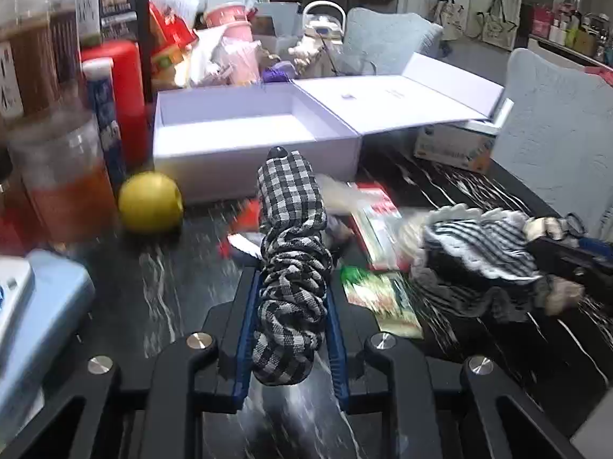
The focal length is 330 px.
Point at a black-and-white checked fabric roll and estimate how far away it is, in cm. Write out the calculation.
Position in the image: (292, 260)
Opposite edges: (264, 266), (333, 268)
Size in the image = √((333 − 264)² + (268 − 266)²) = 69 px
Real size ≈ 2.4 cm
Depth = focal length × real size ÷ size in the image = 330 × 2.4 ÷ 69 = 11.5 cm
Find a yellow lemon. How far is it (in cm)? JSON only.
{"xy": [151, 202], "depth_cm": 26.0}
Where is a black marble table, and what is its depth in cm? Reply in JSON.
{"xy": [182, 276], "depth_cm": 25.1}
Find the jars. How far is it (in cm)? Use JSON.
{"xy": [59, 164], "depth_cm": 21.1}
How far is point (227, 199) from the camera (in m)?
0.342
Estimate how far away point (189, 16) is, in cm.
59.8
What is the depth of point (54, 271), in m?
0.199
